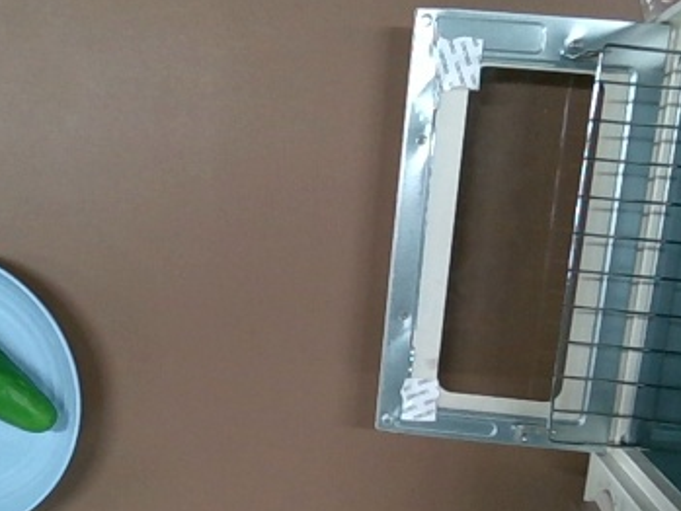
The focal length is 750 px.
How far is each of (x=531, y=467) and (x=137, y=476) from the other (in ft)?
1.008

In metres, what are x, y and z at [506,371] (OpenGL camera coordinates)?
(0.124, -0.088, -0.561)

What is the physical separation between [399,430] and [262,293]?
143mm

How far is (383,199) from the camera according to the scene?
1.821 ft

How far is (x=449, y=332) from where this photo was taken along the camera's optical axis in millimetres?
560

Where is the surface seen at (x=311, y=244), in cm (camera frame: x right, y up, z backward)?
(-2.2, 0.7, -55.9)

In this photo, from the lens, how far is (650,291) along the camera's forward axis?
49.6 centimetres

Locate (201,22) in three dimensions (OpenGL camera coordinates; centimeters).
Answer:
(-9.8, 16.4, -55.0)

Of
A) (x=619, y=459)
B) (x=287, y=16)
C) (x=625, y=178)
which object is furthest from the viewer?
(x=287, y=16)

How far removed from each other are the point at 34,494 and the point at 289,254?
27.3 centimetres

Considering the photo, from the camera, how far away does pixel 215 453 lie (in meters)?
0.573

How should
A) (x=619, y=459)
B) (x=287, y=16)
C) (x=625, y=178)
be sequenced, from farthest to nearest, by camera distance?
1. (x=287, y=16)
2. (x=625, y=178)
3. (x=619, y=459)

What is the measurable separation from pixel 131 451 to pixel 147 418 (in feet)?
0.100

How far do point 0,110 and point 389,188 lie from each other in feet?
0.951

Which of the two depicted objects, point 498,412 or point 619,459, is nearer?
point 619,459

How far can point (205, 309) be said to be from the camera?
0.565 m

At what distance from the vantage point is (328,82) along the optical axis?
550 millimetres

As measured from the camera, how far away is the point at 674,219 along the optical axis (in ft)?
1.607

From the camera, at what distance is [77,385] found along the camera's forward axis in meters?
0.557

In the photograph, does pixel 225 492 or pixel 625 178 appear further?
pixel 225 492

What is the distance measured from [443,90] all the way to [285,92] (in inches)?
4.60

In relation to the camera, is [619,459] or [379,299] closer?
[619,459]

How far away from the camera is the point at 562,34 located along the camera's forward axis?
0.489 m
